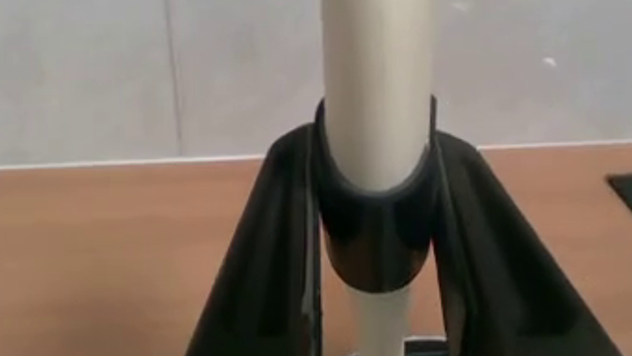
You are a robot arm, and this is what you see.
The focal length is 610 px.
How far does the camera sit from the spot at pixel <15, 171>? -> 62.2cm.
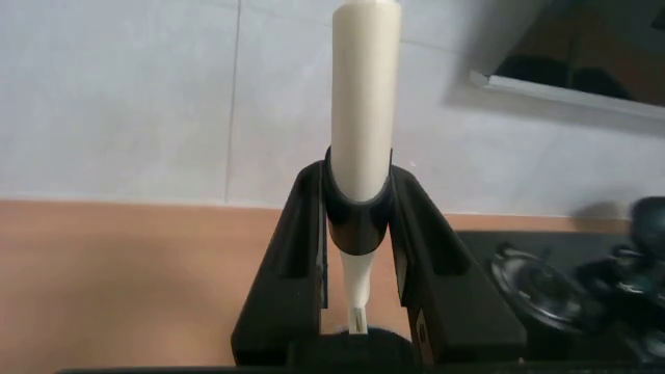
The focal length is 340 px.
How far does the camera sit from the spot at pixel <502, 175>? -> 83.3cm.
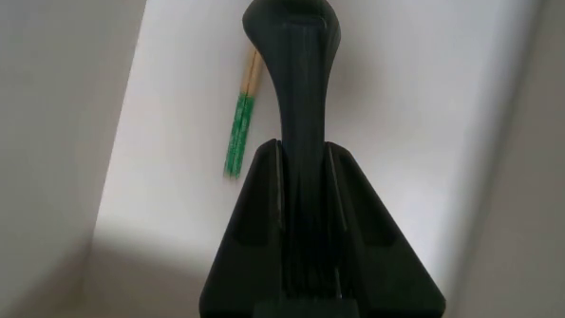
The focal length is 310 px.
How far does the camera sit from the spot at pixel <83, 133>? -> 24.0cm.
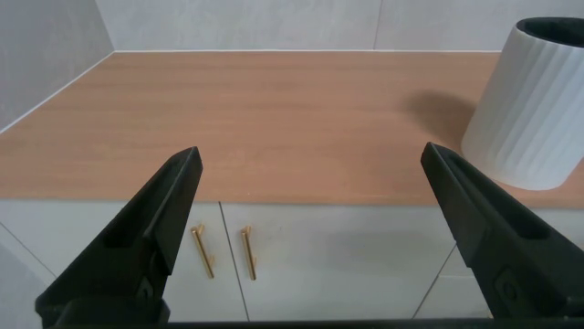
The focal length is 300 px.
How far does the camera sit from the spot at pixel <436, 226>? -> 46.2cm.
